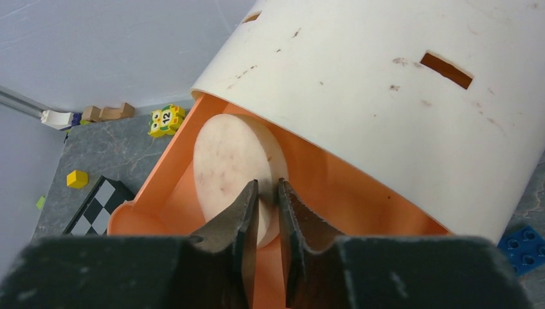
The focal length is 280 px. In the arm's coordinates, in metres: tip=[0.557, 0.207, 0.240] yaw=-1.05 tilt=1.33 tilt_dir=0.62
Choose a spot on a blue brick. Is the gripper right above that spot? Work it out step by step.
Blue brick: pixel (521, 244)
Where the gripper would land: (269, 187)
Gap right in the picture: about 0.172 m
Gap up in the picture: about -0.016 m
Picture right, in the arm's axes = (cos(yaw), sin(yaw)) = (cos(-1.05), sin(-1.05)) = (0.498, -0.867)
Picture up, in the arm's axes = (-sin(yaw), cos(yaw)) = (0.867, 0.498)
Move = gap right * picture right + gap up * picture up = 0.172 * (0.498, -0.867) + (-0.016) * (0.867, 0.498) = (0.072, -0.157) m
New position = tip + move = (0.557, 0.207) + (0.072, -0.157) = (0.629, 0.050) m
Length of the move = sqrt(0.072^2 + (-0.157)^2) = 0.173 m
Lined up (within 0.02 m)? 0.173 >= 0.02, so no
